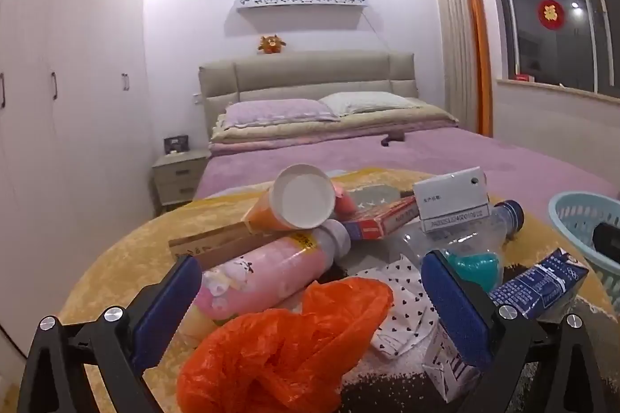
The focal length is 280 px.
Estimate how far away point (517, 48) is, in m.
1.64
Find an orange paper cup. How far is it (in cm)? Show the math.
Pixel: (301, 196)
Edges: (287, 168), (290, 229)
Size in pixels = sqrt((290 - 287)^2 + (229 - 168)^2) = 61 px
Actual size: about 4.8 cm
Distance = focal length * actual size / size in pixels = 280 * 4.8 / 61 = 22.0 cm
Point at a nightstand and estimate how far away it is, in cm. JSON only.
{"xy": [177, 172], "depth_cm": 190.6}
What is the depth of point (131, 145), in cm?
161.4
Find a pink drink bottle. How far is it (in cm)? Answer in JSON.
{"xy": [251, 283], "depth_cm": 18.3}
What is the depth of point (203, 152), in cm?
204.7
